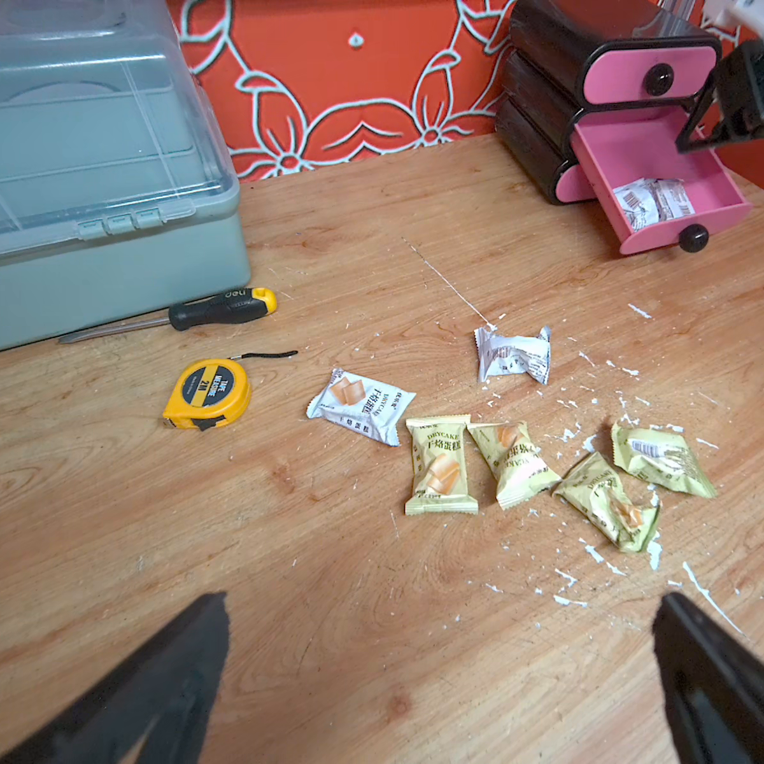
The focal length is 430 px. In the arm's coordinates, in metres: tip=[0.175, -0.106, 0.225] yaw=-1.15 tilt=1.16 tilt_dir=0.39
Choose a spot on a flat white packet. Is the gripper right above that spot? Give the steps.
Flat white packet: at (363, 405)
Going straight down, the gripper lands at: (410, 697)
Offset right in the image ~ -0.047 m
Offset up in the image ~ 0.186 m
Image right, in the arm's axes = (cos(yaw), sin(yaw)) = (cos(-1.15), sin(-1.15)) = (0.408, -0.913)
Image up, in the arm's axes = (-sin(yaw), cos(yaw)) = (0.913, 0.408)
Move = offset right * image right + offset up * image up = -0.047 * (0.408, -0.913) + 0.186 * (0.913, 0.408) = (0.151, 0.119) m
Goal = tip + move = (0.175, -0.106) + (0.151, 0.119) = (0.326, 0.013) m
Length of the move = sqrt(0.151**2 + 0.119**2) = 0.192 m
Lined up (within 0.02 m)? 0.192 >= 0.02, so no
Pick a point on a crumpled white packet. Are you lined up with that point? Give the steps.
Crumpled white packet: at (513, 354)
Going straight down, the gripper lands at: (410, 697)
Offset right in the image ~ 0.088 m
Offset up in the image ~ 0.248 m
Image right, in the arm's axes = (cos(yaw), sin(yaw)) = (cos(-1.15), sin(-1.15)) = (0.408, -0.913)
Image up, in the arm's axes = (-sin(yaw), cos(yaw)) = (0.913, 0.408)
Move = offset right * image right + offset up * image up = 0.088 * (0.408, -0.913) + 0.248 * (0.913, 0.408) = (0.262, 0.021) m
Goal = tip + move = (0.175, -0.106) + (0.262, 0.021) = (0.437, -0.085) m
Length of the move = sqrt(0.262**2 + 0.021**2) = 0.263 m
Lined up (within 0.02 m)? 0.263 >= 0.02, so no
